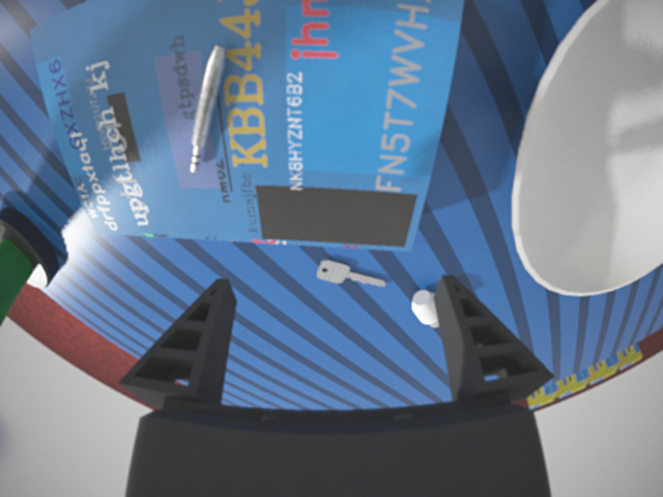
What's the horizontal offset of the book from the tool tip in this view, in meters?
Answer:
left by 0.020m
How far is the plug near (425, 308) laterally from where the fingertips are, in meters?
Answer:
right by 0.061m
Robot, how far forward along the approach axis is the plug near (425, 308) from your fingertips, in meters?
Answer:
approximately 0.040m
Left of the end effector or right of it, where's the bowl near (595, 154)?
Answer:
right
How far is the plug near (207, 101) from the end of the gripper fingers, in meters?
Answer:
approximately 0.085m
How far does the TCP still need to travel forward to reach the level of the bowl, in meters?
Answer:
approximately 0.052m
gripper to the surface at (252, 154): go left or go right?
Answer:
left
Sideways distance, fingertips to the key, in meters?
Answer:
right by 0.006m
